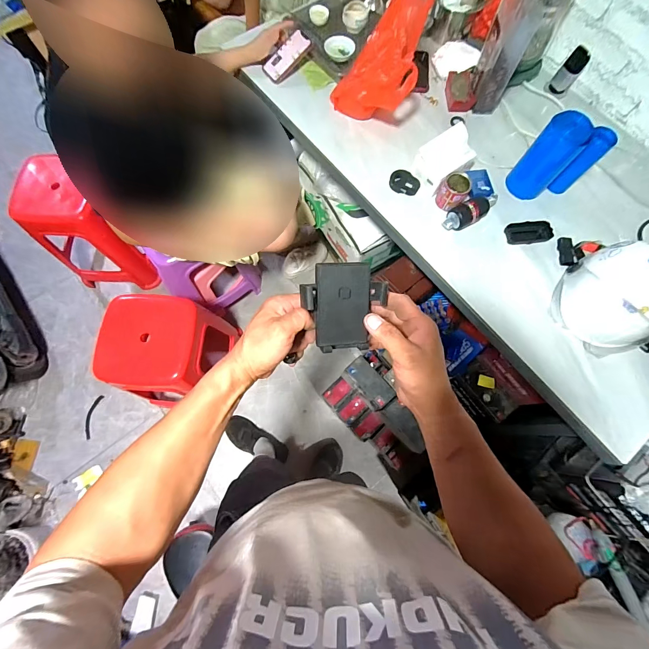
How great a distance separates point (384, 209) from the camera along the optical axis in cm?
83.8

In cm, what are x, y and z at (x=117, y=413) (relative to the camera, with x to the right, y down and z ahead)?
(-88.8, 38.4, 139.4)

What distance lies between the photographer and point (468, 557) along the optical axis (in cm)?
35.7

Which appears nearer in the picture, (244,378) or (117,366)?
(244,378)

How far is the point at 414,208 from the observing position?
0.833m

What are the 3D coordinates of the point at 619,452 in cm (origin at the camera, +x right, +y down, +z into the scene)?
(60.6, 26.2, 66.6)

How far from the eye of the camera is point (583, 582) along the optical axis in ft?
1.012

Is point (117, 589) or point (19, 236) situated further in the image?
point (19, 236)

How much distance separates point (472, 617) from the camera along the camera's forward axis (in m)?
0.271

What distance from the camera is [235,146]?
1.083m

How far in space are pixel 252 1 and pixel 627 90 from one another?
4.193ft

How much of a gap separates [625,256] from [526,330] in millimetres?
237

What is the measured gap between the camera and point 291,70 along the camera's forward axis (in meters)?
0.940

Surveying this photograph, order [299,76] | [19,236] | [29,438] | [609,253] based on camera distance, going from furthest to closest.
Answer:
[19,236] > [29,438] > [299,76] > [609,253]

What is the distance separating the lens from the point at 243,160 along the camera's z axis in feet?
3.675

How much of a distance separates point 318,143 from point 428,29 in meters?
0.552

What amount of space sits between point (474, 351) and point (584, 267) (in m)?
0.330

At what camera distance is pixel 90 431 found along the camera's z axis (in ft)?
4.402

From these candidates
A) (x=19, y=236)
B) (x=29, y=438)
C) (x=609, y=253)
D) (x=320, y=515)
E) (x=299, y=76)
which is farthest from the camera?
(x=19, y=236)

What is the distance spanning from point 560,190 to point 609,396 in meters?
0.522

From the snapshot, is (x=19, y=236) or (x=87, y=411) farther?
(x=19, y=236)

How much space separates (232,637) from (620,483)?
0.893m

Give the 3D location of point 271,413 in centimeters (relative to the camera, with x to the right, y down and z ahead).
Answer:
(-22.9, 38.5, 139.6)
